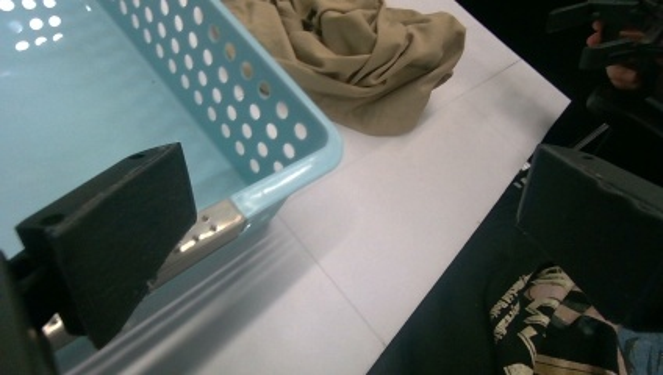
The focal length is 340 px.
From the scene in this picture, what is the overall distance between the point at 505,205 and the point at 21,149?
1.203 ft

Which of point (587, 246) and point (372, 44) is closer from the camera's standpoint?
point (587, 246)

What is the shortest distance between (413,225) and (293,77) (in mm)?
148

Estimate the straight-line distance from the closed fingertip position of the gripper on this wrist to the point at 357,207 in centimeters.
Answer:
14.4

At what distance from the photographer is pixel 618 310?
6.4 centimetres

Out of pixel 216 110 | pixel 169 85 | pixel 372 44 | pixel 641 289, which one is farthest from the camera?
pixel 372 44

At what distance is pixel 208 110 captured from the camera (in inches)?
8.36

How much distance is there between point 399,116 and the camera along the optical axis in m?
0.301

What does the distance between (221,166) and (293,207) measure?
5.3cm

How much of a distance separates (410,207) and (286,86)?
0.153 meters

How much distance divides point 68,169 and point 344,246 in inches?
6.48

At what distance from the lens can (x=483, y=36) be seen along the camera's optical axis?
56.2cm

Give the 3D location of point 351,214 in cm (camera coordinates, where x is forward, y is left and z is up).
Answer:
(24.4, -1.4, -1.9)

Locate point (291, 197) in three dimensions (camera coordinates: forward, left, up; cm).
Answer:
(23.0, 2.7, -0.7)

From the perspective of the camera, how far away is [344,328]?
0.197 m

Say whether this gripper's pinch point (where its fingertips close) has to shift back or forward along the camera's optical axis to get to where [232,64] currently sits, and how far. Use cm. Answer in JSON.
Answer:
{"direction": "forward", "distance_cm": 7.4}

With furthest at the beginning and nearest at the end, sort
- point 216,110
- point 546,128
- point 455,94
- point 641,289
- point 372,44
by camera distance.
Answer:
1. point 546,128
2. point 455,94
3. point 372,44
4. point 216,110
5. point 641,289

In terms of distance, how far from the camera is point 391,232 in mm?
251

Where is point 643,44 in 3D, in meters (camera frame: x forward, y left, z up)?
(0.334, -0.308, 0.142)

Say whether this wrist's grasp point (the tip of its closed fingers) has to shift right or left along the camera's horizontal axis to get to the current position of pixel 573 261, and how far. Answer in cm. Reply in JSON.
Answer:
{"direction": "right", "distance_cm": 4.8}

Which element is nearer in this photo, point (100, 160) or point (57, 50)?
point (100, 160)

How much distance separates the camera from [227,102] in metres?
0.197

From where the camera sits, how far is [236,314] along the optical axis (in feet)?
0.579

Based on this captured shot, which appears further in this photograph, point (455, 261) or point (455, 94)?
point (455, 94)

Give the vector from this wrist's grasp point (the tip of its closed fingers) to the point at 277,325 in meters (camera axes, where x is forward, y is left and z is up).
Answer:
(0.074, 0.034, -0.079)

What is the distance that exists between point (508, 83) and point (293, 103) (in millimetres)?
448

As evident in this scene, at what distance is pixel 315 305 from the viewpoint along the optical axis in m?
0.197
